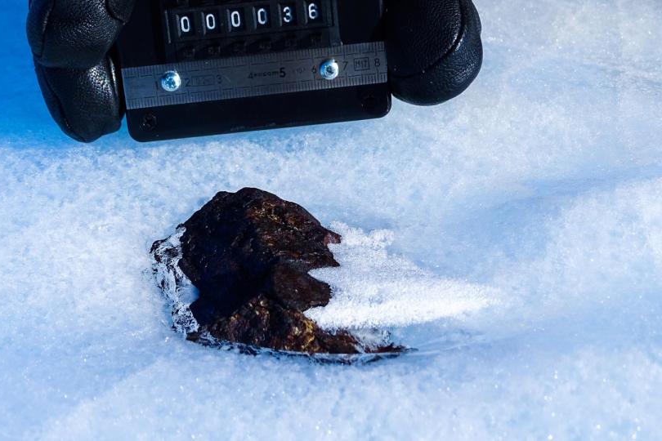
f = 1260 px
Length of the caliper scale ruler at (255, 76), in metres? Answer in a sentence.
A ruler laid along the caliper scale ruler at (255, 76) would read about 0.08 m.
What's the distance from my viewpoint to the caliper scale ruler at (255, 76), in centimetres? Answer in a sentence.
The distance from the camera to the caliper scale ruler at (255, 76) is 40 cm.
